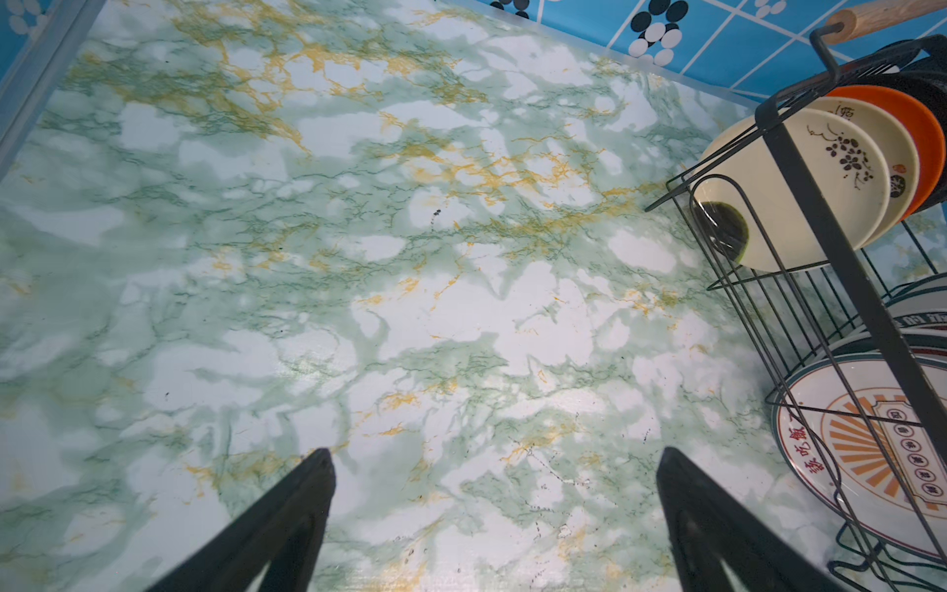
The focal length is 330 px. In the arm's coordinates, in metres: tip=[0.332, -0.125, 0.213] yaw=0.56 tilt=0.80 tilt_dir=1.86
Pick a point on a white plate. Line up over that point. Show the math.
White plate: pixel (879, 124)
Where the gripper would land: (426, 412)
Error right in the image: about 0.369 m
Error up in the image: about 0.224 m
Image right, in the arm's axes = (cos(yaw), sin(yaw)) = (cos(0.56), sin(0.56)) = (0.847, 0.531)
Image up, in the arm's axes = (-sin(yaw), cos(yaw)) = (-0.531, 0.847)
Move = error right * image right + error up * image up = 0.369 * (0.847, 0.531) + 0.224 * (-0.531, 0.847) = (0.194, 0.386) m
Target = tip + move = (0.332, -0.125) + (0.194, 0.386) = (0.526, 0.261) m
Distance to move = sqrt(0.194^2 + 0.386^2) = 0.432 m
Already lined up (within 0.02 m)? 0.432 >= 0.02, so no
